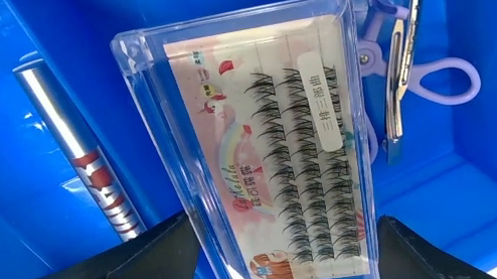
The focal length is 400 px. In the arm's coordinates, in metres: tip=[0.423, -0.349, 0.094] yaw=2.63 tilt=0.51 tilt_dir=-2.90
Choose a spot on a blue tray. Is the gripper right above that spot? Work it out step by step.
Blue tray: pixel (482, 183)
Spot straight below the gripper: (285, 221)
Gap right in the picture: about 0.133 m
Gap up in the picture: about -0.031 m, after correcting for the viewing angle (in raw pixels, the point is above the landing spot)
Picture right, in the arm's axes = (cos(yaw), sin(yaw)) = (cos(2.63), sin(2.63)) = (-0.872, 0.490)
Picture up, in the arm's axes = (-sin(yaw), cos(yaw)) = (-0.490, -0.872)
Move = gap right * picture right + gap up * picture up = 0.133 * (-0.872, 0.490) + (-0.031) * (-0.490, -0.872) = (-0.101, 0.092) m
Goal = tip + move = (0.423, -0.349) + (-0.101, 0.092) = (0.322, -0.257) m
Distance to move = sqrt((-0.101)^2 + 0.092^2) = 0.137 m
Lined up (within 0.02 m)? 0.137 >= 0.02, so no
